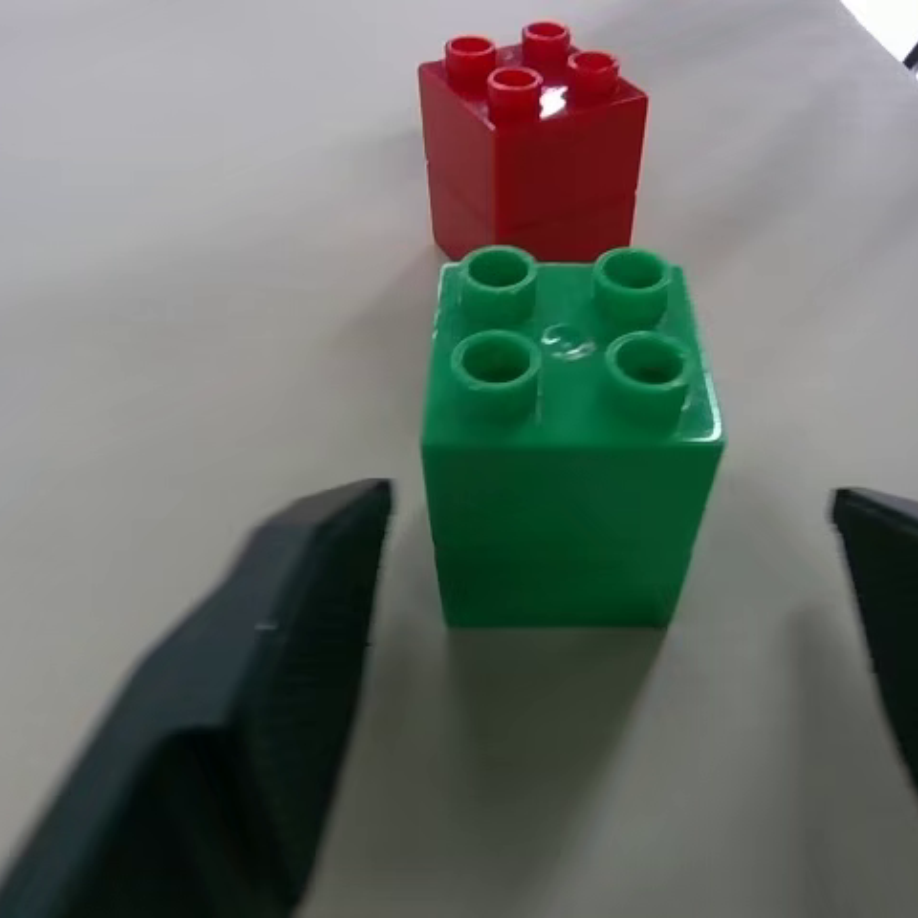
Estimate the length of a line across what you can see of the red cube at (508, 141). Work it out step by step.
True size ~ 4.5 cm
Edge pixels: (425, 141), (643, 141)
Size in the image = 643 - 425 = 218 px
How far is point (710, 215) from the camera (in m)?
0.180
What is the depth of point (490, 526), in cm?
9.0
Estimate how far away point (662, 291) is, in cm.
9.1
